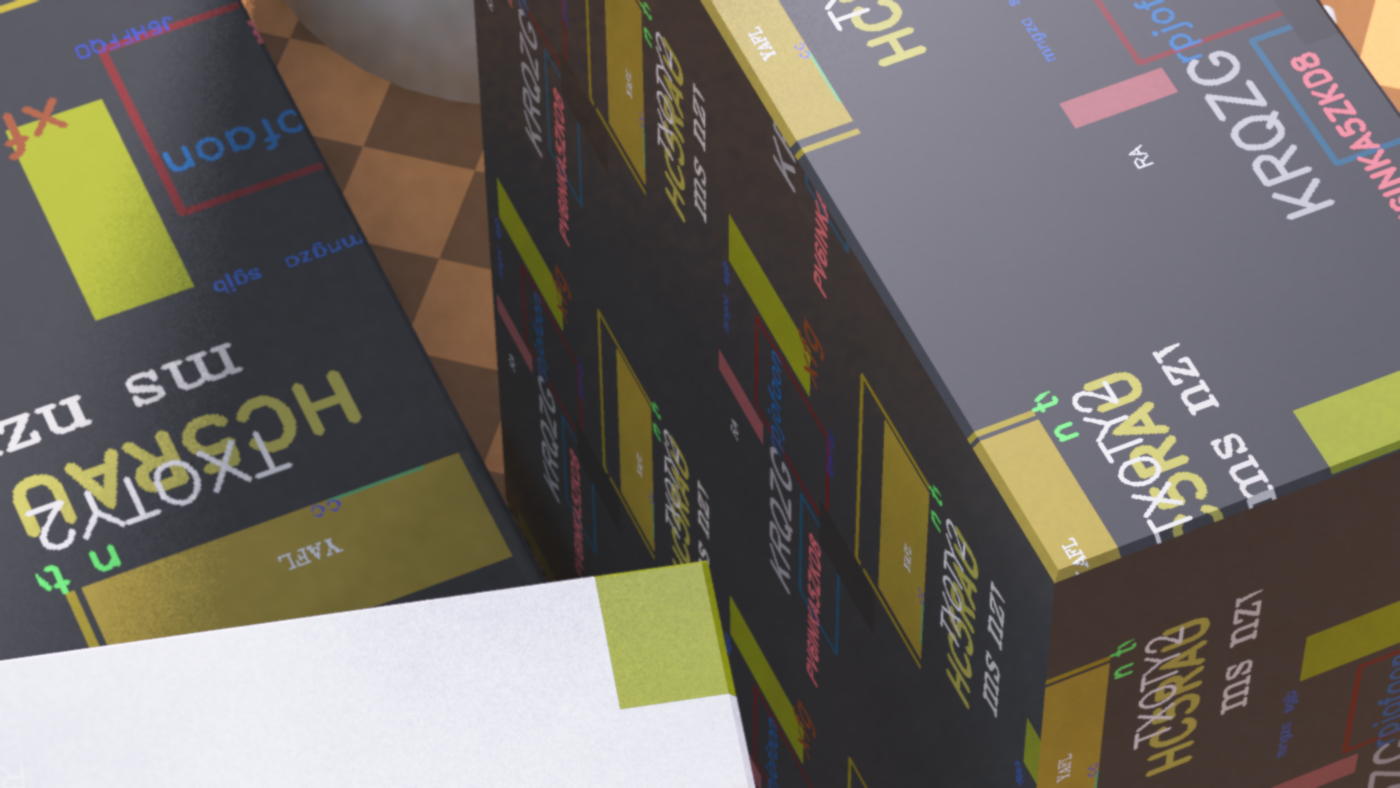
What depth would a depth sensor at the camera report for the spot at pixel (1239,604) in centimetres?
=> 51.6 cm
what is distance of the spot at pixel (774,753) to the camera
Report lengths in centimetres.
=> 63.1 cm
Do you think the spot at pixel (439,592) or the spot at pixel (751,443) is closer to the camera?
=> the spot at pixel (751,443)
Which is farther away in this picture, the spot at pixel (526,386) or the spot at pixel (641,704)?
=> the spot at pixel (526,386)
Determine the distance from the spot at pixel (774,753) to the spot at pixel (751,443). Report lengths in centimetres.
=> 5.8 cm
